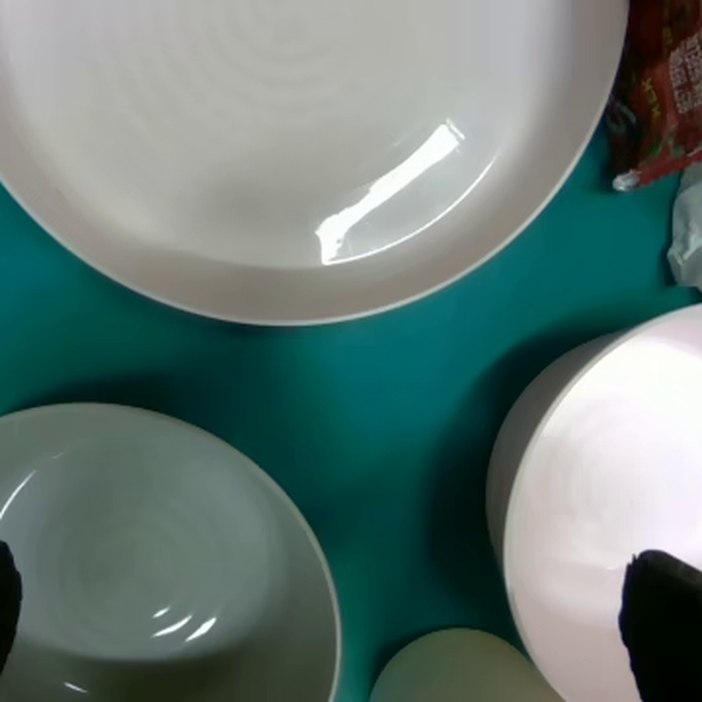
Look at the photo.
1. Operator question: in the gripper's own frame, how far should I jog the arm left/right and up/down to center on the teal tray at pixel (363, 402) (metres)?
right: 0.013 m, down: 0.028 m
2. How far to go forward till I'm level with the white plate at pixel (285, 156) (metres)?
about 0.122 m
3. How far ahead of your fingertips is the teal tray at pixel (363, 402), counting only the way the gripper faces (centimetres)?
about 9.9 cm
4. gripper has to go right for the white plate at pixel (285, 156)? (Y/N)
N
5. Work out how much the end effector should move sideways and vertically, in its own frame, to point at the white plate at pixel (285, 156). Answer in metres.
left: 0.011 m, up: 0.042 m
